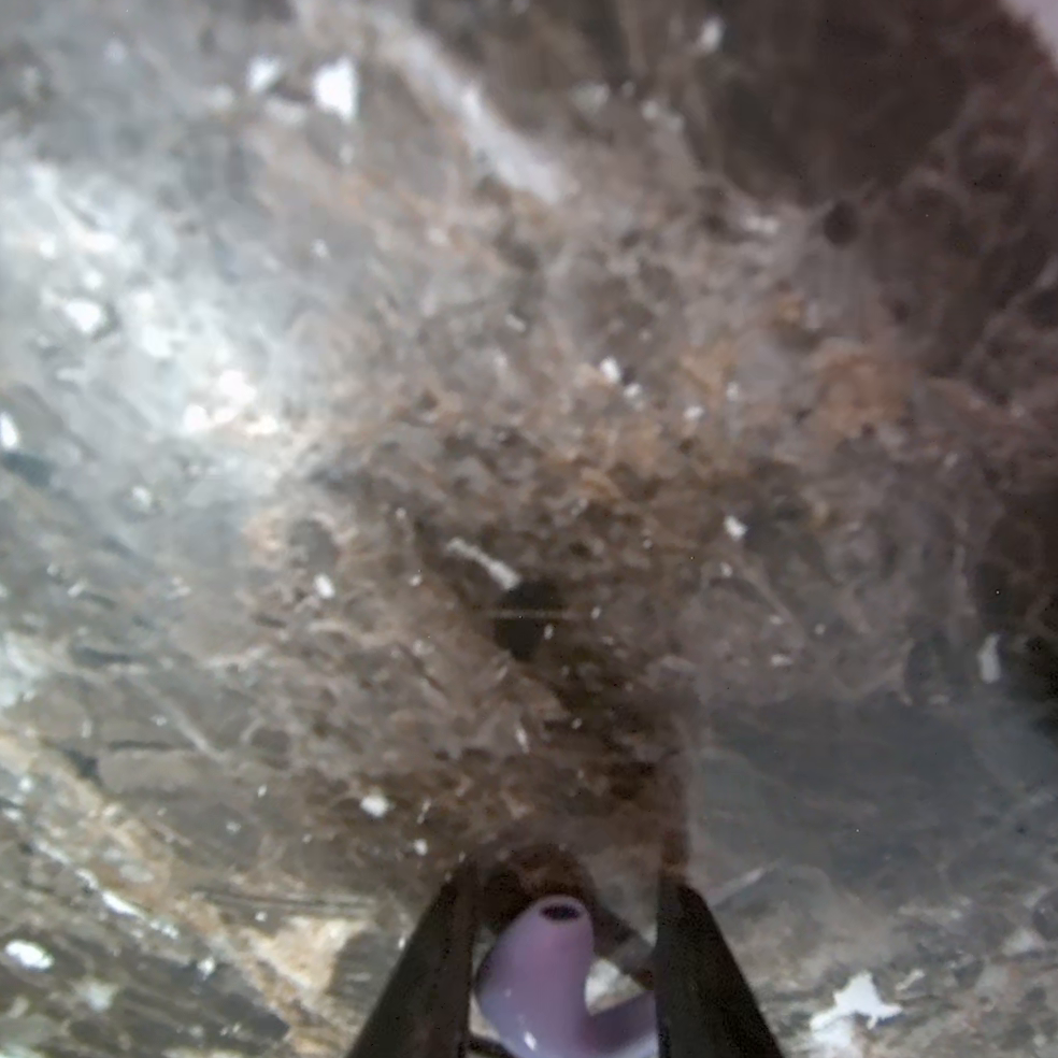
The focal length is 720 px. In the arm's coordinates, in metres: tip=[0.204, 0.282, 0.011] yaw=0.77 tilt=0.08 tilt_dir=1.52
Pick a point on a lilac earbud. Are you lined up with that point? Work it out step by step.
Lilac earbud: at (548, 972)
Going straight down, the gripper lands at: (563, 922)
Error right in the image ≈ -0.001 m
Error up in the image ≈ -0.003 m
Image right, in the arm's axes = (cos(yaw), sin(yaw)) = (cos(0.77), sin(0.77)) = (0.718, 0.696)
Image up, in the arm's axes = (-sin(yaw), cos(yaw)) = (-0.696, 0.718)
Move = error right × image right + error up × image up = -0.001 × (0.718, 0.696) + (-0.003) × (-0.696, 0.718) = (0.001, -0.003) m
Target = tip + move = (0.204, 0.282) + (0.001, -0.003) = (0.205, 0.279) m
Length of the move = √(0.001² + (-0.003)²) = 0.003 m
Lined up (within 0.02 m)? 0.003 < 0.02, so yes
